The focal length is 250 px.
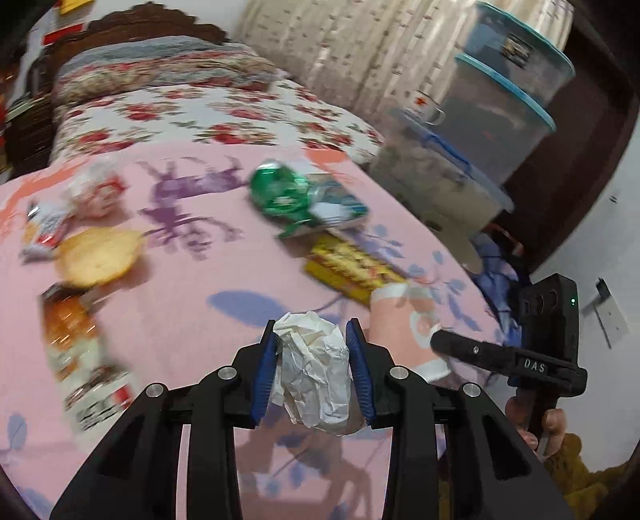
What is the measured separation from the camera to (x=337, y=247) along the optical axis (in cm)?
27.8

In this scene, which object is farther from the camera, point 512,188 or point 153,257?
point 512,188

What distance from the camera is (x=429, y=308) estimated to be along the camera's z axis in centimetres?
19.1

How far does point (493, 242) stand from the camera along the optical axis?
0.809m

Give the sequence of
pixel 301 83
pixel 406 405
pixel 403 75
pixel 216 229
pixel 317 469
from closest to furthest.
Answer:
pixel 406 405, pixel 317 469, pixel 216 229, pixel 403 75, pixel 301 83

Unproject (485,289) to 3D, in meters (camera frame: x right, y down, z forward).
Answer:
(0.698, 0.086, 0.819)

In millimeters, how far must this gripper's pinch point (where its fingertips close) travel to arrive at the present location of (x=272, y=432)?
93

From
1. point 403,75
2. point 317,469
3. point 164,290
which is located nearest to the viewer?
point 317,469

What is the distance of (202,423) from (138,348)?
0.138 metres

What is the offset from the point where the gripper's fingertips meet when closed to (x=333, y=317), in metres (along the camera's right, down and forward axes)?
(0.020, 0.014, 0.114)

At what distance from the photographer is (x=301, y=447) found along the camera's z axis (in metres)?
0.149

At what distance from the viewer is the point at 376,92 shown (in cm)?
115.0

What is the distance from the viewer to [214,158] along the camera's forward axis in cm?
37.6

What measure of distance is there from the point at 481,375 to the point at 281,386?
327 millimetres

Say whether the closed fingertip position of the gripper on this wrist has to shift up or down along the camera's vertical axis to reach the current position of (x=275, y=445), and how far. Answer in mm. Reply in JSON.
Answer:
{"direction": "down", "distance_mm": 93}

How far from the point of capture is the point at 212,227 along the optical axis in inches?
10.21

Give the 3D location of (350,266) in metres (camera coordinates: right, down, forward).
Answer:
(0.040, -0.002, 0.265)

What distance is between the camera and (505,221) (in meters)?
1.109

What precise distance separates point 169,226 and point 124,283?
0.295ft

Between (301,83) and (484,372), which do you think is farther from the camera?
(301,83)

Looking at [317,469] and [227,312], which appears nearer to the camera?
[317,469]

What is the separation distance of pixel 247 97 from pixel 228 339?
1293 millimetres

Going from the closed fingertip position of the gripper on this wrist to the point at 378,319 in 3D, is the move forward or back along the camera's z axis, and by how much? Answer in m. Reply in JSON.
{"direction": "forward", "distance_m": 0.052}

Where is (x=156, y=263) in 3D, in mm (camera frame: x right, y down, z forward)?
(-150, -5, 199)

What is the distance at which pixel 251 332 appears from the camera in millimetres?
198

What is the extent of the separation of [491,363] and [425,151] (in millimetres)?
646

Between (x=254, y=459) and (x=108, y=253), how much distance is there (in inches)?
8.38
